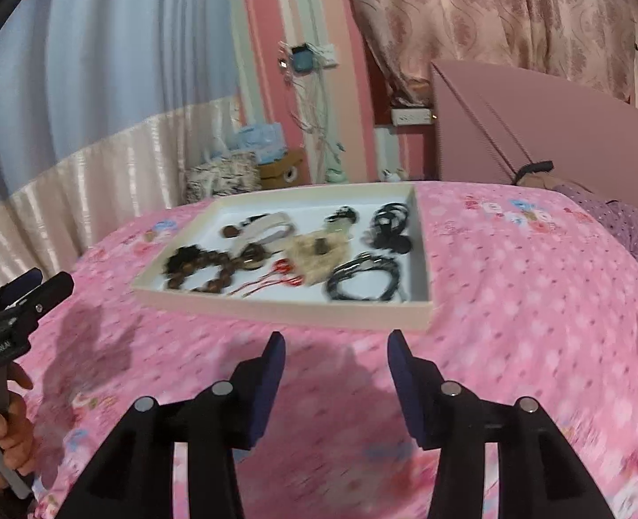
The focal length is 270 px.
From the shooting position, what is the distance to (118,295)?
318 millimetres

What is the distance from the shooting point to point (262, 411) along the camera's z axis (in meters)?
0.077

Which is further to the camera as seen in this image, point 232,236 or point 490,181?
point 490,181

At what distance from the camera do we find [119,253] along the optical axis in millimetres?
411

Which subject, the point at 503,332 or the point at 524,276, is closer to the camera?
the point at 503,332

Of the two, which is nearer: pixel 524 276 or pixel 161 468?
pixel 161 468

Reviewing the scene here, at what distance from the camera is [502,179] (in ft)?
2.637

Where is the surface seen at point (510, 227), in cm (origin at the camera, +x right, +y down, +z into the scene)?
(23.3, -4.1, 27.3)

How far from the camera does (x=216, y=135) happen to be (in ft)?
3.348

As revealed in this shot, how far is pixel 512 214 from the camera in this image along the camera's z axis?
0.297 meters

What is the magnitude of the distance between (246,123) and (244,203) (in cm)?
80.9

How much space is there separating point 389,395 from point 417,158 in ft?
3.374

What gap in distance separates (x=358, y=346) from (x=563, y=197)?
1.521ft

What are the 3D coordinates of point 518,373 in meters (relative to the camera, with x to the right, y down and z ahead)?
(0.140, 0.081, 0.143)

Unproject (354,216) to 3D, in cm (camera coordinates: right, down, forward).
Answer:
(4.5, -5.6, 34.9)

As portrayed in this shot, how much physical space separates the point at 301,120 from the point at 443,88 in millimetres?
562

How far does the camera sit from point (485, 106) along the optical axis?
71.1cm

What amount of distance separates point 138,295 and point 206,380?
0.160m

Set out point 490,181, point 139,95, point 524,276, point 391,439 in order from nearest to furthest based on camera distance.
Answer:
point 391,439, point 524,276, point 139,95, point 490,181

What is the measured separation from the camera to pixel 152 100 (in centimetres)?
52.4

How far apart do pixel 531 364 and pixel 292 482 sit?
182 mm

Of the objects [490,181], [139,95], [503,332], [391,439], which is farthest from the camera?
[490,181]

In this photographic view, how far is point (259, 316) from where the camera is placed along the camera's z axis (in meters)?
0.233
